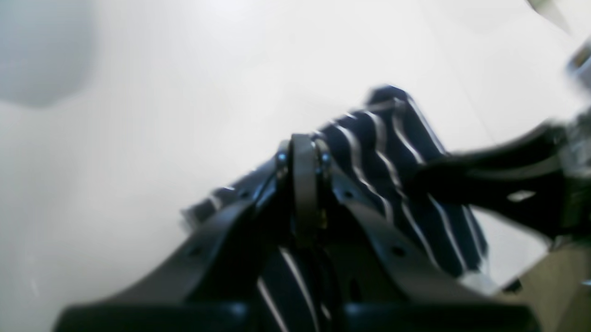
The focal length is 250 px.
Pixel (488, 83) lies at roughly 33.0 centimetres from the camera.
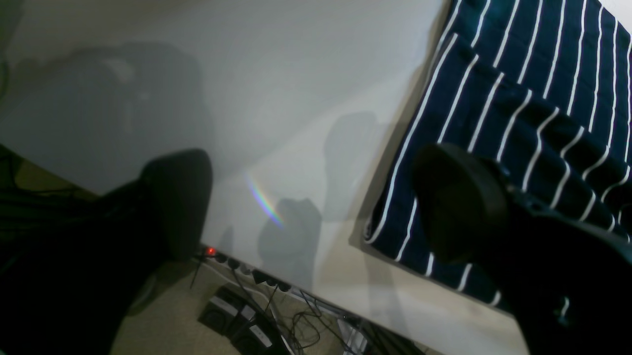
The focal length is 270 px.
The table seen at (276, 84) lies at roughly 19.5 centimetres from the camera.
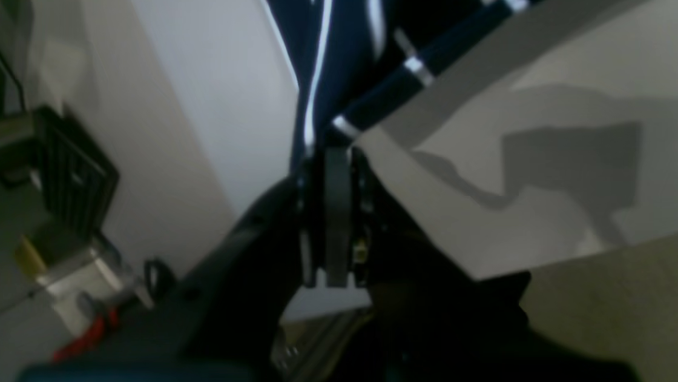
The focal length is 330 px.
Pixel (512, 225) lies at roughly 16.0 centimetres from the camera.
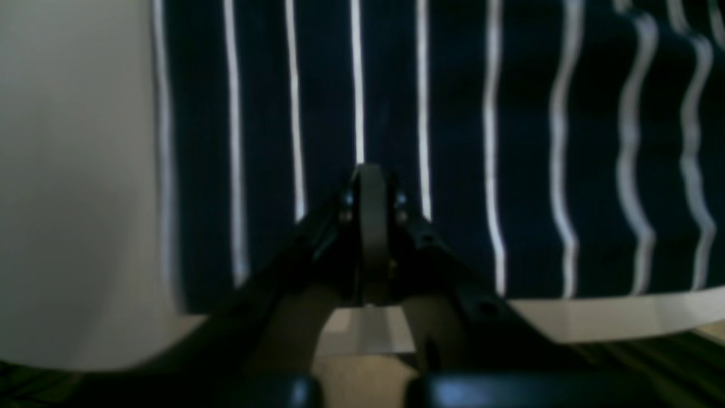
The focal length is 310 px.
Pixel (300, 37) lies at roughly 12.9 centimetres from the camera.
